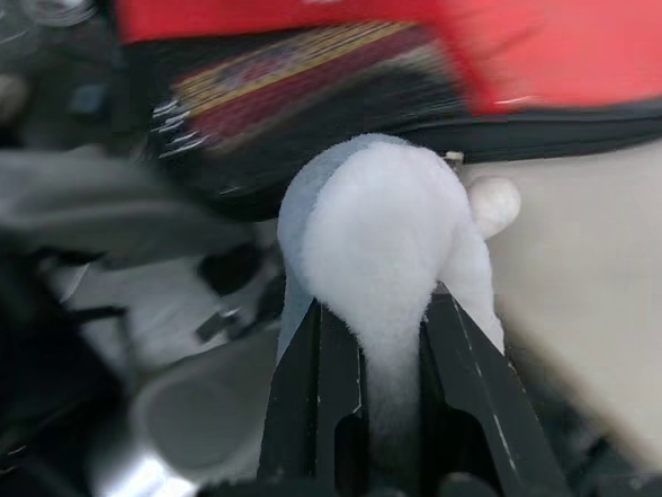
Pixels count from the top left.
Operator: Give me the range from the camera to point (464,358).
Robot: 6.8 cm
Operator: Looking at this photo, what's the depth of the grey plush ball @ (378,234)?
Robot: 7.2 cm
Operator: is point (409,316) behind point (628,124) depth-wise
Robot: no
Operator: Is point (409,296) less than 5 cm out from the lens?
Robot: no
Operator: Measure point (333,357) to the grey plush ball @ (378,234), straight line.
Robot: 2.0 cm
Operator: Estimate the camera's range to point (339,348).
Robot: 6.8 cm
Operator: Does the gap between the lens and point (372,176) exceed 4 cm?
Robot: yes
